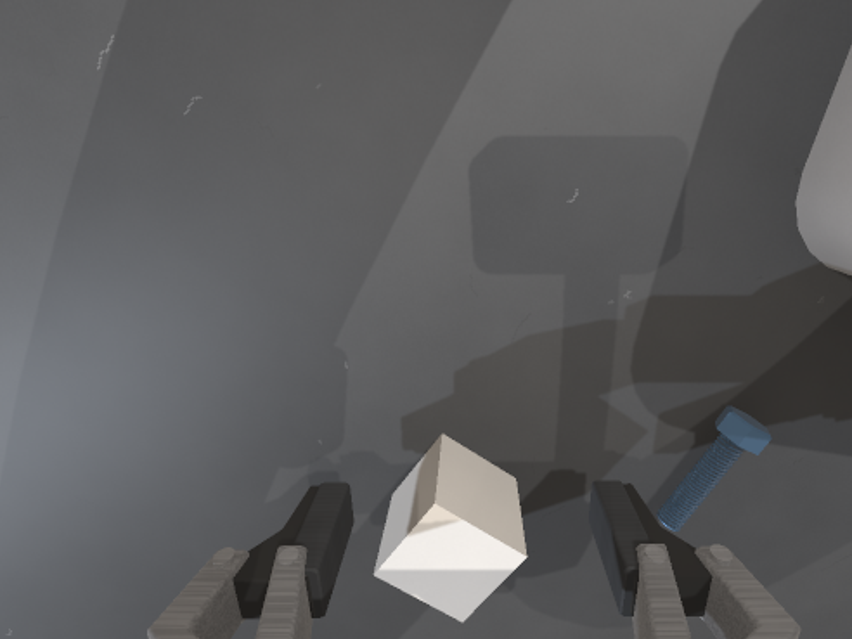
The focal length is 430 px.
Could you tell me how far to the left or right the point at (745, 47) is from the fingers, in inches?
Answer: right by 2.7 in
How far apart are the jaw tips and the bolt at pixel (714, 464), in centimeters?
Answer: 7.6 cm
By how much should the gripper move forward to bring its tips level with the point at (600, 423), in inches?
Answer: 0.7 in
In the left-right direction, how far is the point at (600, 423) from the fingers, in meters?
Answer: right by 0.042 m
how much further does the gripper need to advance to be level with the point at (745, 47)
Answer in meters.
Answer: 0.018 m
